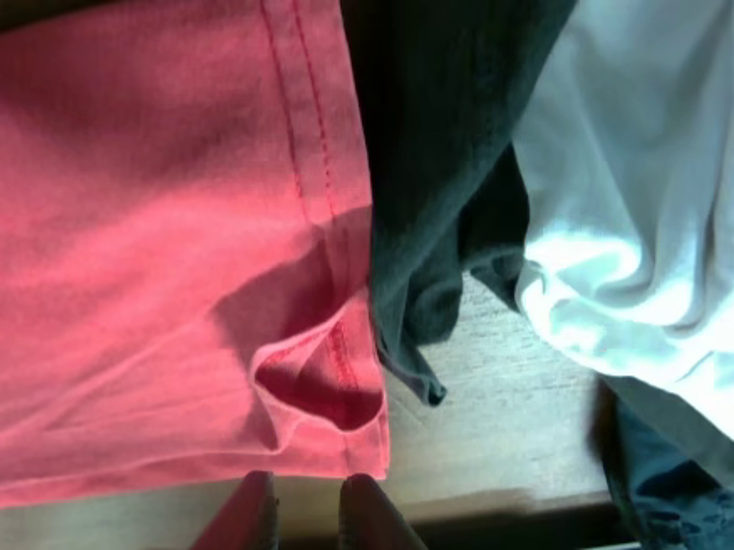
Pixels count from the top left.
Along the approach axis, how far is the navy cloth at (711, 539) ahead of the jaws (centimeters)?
9.0 centimeters
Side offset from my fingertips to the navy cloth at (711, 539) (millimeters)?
Right: 166 millimeters
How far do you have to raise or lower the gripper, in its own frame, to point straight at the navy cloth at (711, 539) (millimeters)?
Down: 111 millimeters
